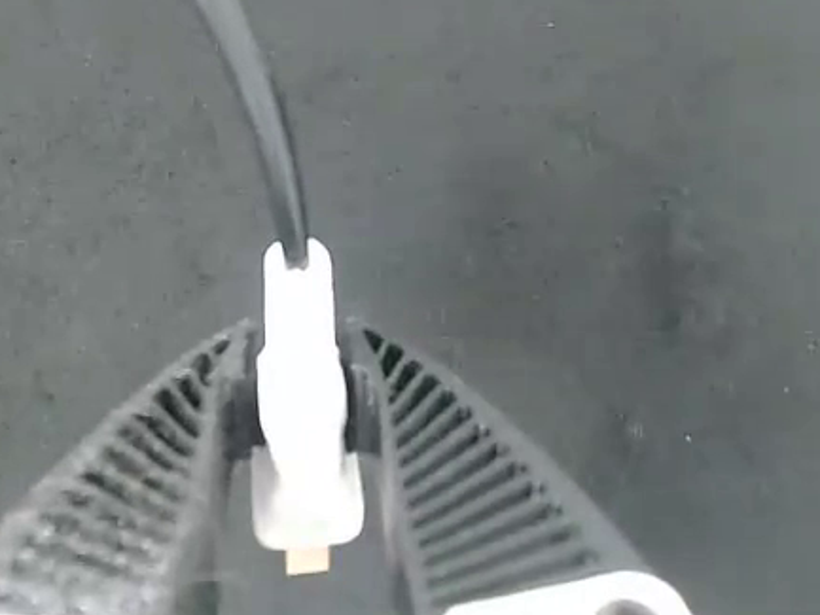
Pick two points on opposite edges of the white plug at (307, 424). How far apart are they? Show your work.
Real size ≈ 4.2 cm
Endpoints: (307, 263), (307, 547)
Size in pixels = 547 − 263 = 284 px
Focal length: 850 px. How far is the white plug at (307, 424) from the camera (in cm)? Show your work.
Distance from the camera = focal length × real size ÷ size in pixels = 850 × 4.2 ÷ 284 = 12.6 cm
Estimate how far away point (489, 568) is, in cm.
8.5
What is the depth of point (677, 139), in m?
0.247
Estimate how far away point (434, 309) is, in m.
0.227
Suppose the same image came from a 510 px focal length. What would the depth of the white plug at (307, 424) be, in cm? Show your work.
Distance from the camera = focal length × real size ÷ size in pixels = 510 × 4.2 ÷ 284 = 7.5 cm
